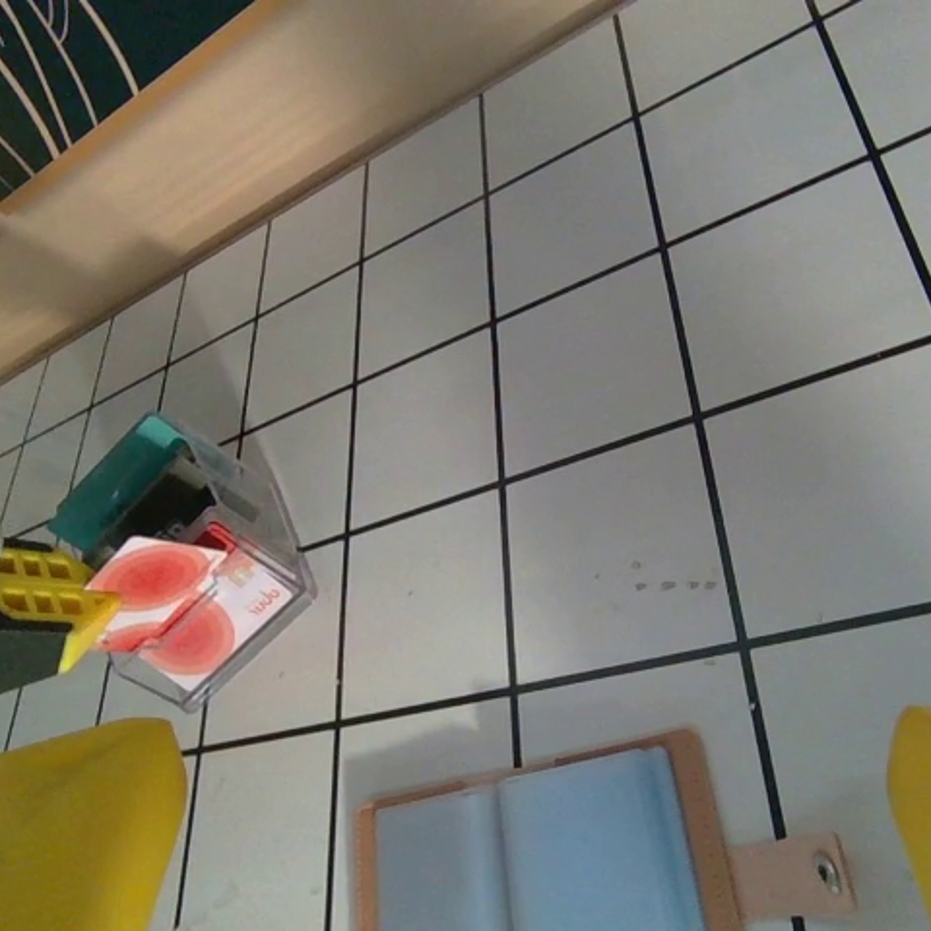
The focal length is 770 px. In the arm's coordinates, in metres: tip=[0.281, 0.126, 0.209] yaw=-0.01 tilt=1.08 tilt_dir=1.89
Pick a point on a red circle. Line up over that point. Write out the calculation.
Red circle: pixel (154, 577)
Where the gripper would land: (845, 846)
Error right in the image ≈ -0.284 m
Error up in the image ≈ 0.129 m
Image right, in the arm's axes = (cos(yaw), sin(yaw)) = (cos(-0.01), sin(-0.01)) = (1.000, -0.010)
Image up, in the arm's axes = (-sin(yaw), cos(yaw)) = (0.010, 1.000)
Move = error right × image right + error up × image up = -0.284 × (1.000, -0.010) + 0.129 × (0.010, 1.000) = (-0.283, 0.132) m
Goal = tip + move = (0.281, 0.126) + (-0.283, 0.132) = (-0.002, 0.258) m
Length of the move = √((-0.283)² + 0.132²) = 0.312 m
Lined up before moving (within 0.02 m)? 0.312 ≥ 0.02, so no
